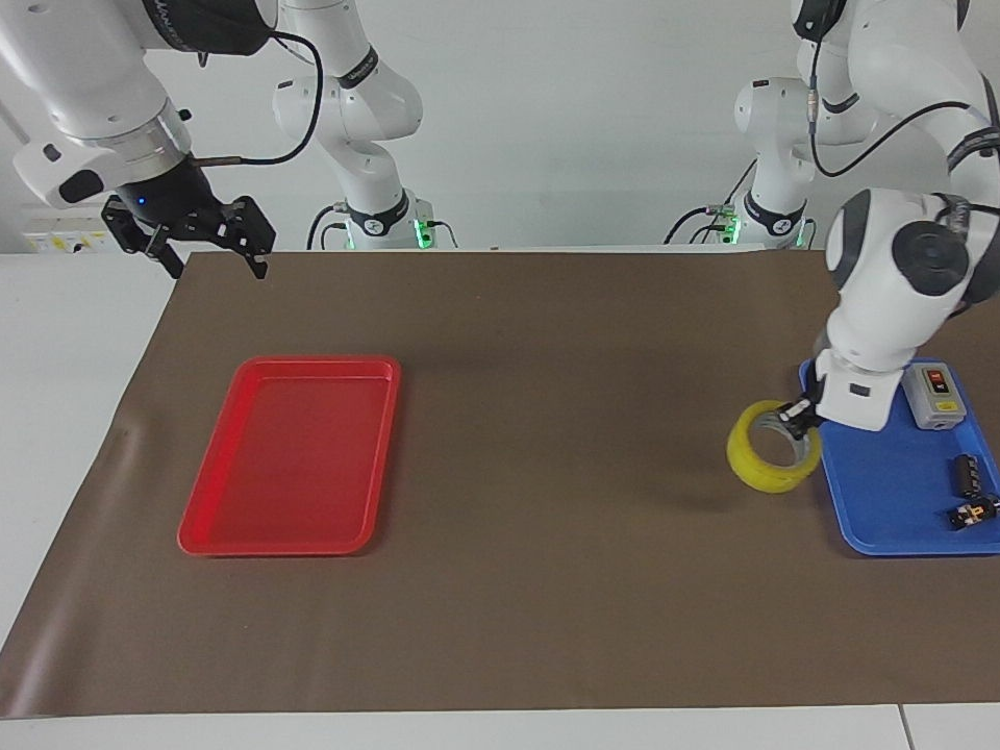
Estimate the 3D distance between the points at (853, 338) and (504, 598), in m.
0.552
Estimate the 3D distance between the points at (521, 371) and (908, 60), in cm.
68.4
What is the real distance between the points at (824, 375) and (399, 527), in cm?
61.1
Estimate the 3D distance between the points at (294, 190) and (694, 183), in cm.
116.6
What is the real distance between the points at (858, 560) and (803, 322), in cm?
43.4
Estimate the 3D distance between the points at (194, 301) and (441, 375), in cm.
48.9
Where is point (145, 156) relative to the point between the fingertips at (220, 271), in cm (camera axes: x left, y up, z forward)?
-3.7, 6.7, -17.8
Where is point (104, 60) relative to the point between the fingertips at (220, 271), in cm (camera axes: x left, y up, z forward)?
-4.9, 11.7, -24.0
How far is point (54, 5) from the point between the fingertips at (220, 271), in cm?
31.3
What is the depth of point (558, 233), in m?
2.035
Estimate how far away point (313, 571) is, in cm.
87.4
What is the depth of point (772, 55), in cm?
158.3
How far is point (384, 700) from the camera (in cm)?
78.5
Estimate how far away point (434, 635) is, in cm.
82.9
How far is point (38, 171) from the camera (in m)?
0.516
